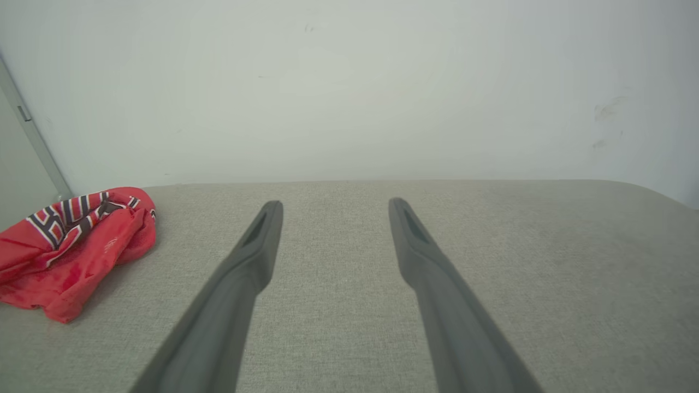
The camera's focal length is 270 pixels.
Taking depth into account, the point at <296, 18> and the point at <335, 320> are 53.7 cm apart.
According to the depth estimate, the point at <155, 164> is 64.0 cm from the camera.
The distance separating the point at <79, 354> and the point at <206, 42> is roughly 53.9 cm.
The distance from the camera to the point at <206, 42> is 52.4 cm.
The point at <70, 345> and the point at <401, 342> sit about 28.2 cm from each other.
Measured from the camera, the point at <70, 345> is 21.1 cm away.
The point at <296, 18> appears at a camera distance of 51.4 cm.
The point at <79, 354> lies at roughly 20.5 cm from the camera.
